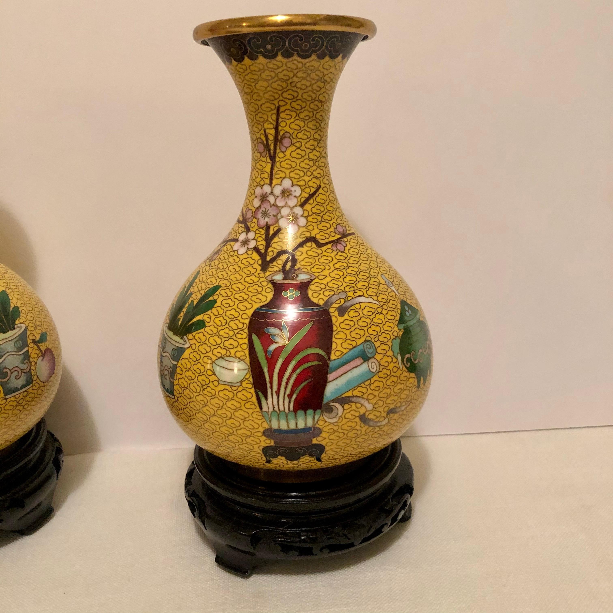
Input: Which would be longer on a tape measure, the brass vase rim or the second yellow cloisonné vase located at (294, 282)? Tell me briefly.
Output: The second yellow cloisonné vase wins.
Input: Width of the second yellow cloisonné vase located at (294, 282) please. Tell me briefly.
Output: 113 mm wide.
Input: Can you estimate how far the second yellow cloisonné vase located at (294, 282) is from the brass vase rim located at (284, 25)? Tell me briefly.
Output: 126 mm
